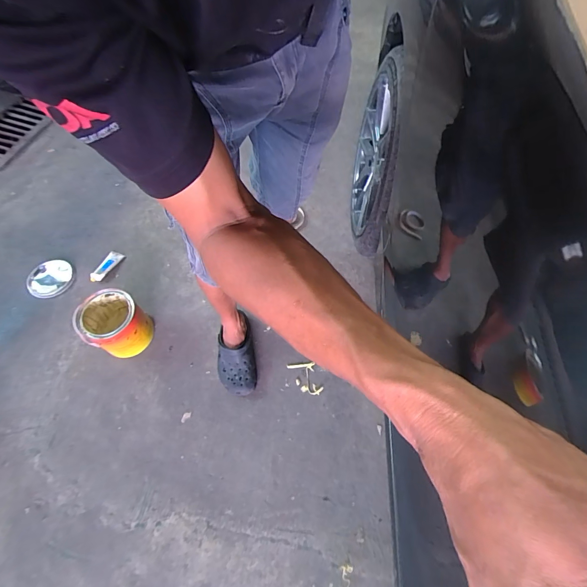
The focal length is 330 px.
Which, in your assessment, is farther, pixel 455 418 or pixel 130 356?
pixel 130 356

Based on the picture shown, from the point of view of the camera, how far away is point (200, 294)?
115.5 cm

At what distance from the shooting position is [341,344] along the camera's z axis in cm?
21.2

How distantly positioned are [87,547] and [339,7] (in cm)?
124.4

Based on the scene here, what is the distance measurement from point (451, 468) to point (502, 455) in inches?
1.01

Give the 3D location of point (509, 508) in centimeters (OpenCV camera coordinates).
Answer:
(9.1, 9.0, 14.0)

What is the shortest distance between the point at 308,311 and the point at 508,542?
151 mm

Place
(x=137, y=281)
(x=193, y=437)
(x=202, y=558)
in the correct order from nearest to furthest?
(x=202, y=558), (x=193, y=437), (x=137, y=281)

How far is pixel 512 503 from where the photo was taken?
0.457ft

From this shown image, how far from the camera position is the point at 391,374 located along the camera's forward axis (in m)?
0.189

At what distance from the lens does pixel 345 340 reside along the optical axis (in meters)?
0.211

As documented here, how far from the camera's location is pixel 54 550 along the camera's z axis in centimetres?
81.3

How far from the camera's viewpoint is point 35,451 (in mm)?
909

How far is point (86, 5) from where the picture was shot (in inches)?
6.66

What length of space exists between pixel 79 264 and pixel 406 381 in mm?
1376

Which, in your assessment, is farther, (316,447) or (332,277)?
(316,447)

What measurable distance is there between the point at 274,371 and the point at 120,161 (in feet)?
2.809

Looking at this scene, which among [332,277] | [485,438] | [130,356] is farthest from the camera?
[130,356]

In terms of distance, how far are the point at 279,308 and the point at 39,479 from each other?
3.411ft

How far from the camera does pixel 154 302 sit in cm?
114.5

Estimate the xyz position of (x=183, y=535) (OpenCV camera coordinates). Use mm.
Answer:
(-273, 598, 822)

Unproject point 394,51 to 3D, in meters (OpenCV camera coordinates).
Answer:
(0.265, -0.632, 0.869)
